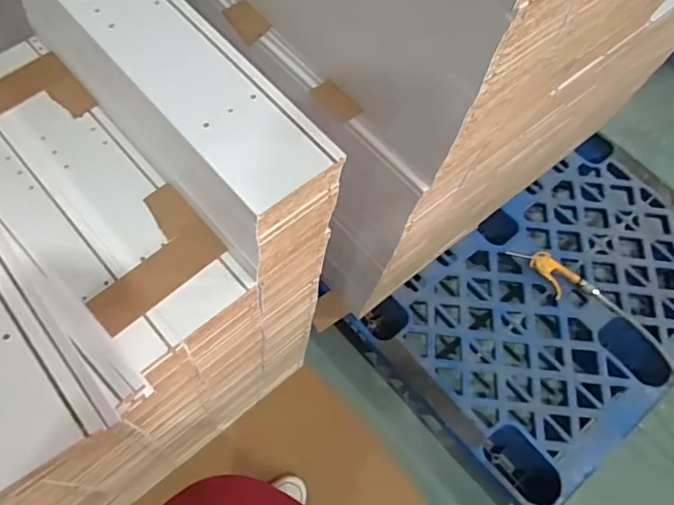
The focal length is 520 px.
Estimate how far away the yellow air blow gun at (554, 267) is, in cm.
133.0
